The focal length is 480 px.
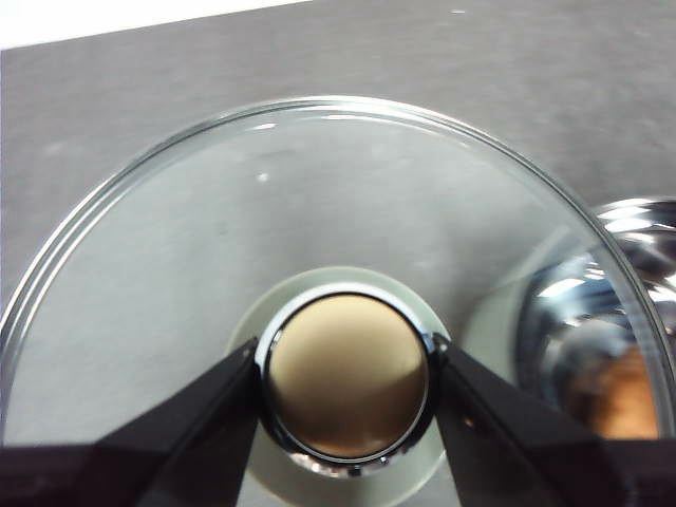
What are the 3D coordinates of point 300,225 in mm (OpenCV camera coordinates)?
(-45, -29, 477)

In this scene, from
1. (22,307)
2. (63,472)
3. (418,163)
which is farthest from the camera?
(418,163)

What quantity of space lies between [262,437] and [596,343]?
11.26 inches

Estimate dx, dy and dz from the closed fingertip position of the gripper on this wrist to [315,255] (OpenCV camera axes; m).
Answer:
(-0.030, -0.026, 0.331)

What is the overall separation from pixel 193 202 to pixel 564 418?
1.492ft

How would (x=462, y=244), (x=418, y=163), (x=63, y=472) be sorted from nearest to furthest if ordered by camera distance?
(x=63, y=472) → (x=462, y=244) → (x=418, y=163)

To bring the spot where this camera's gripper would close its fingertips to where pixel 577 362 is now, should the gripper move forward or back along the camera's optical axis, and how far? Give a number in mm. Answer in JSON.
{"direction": "forward", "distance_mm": 199}

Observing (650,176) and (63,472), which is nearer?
(63,472)

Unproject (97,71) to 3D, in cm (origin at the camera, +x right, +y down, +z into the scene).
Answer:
(-28.7, -21.2, 55.7)

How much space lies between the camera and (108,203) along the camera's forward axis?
0.521 ft

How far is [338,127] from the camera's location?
52.9cm

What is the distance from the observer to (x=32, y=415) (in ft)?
1.326

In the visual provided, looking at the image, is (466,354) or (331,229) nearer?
(466,354)

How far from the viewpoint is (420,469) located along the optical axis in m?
0.124

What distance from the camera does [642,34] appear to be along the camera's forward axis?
22.53 inches

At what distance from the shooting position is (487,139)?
20.0cm

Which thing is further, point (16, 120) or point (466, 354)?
point (16, 120)

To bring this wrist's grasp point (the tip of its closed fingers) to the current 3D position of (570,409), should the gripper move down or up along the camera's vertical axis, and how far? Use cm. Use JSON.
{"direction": "down", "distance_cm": 7.8}

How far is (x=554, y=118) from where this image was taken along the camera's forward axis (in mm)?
525

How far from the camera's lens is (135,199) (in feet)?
1.612

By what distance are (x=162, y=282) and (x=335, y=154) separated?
0.218 meters

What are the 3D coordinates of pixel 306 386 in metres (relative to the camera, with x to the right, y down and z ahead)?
(-0.009, 0.030, 0.109)

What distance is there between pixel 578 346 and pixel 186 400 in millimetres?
310

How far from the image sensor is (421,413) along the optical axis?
0.356 ft

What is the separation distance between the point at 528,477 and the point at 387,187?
1.426 ft

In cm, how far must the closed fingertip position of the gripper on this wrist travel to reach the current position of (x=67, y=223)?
9.8

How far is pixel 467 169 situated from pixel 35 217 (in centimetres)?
44.1
